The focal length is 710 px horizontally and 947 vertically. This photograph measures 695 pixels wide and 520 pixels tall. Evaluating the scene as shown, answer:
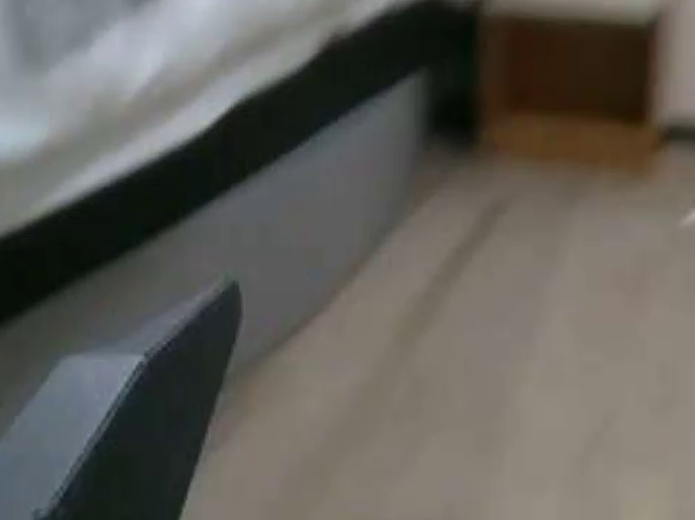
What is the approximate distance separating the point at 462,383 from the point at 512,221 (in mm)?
511

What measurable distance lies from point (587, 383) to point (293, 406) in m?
0.374

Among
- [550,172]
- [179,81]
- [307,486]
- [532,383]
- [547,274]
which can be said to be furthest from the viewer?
[550,172]

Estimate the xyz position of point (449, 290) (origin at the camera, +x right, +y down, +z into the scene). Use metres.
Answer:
(0.164, 0.036, 1.121)

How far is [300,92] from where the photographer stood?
38.73 inches

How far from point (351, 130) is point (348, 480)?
49.2 cm

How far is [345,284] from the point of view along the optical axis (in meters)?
1.137

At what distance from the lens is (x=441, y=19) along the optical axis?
1491mm

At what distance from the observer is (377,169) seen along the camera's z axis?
1.217 metres

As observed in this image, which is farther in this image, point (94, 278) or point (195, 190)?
point (195, 190)

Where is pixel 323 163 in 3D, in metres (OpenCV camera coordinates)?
(-0.030, -0.104, 1.046)

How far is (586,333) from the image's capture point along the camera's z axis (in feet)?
3.232

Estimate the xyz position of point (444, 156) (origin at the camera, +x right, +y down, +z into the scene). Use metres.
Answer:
(0.238, -0.188, 1.703)

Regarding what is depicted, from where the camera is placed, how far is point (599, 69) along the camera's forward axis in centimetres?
176.7

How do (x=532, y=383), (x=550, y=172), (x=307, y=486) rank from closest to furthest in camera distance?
(x=307, y=486) < (x=532, y=383) < (x=550, y=172)

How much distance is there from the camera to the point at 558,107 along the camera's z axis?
1798mm

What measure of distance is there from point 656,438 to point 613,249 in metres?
0.497

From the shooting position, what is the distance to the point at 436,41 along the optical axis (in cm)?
148.7

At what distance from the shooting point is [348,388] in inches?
35.53

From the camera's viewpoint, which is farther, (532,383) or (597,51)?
(597,51)

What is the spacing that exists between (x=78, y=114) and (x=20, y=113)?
2.03 inches

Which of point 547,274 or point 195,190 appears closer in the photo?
point 195,190

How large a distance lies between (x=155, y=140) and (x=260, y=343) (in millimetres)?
338
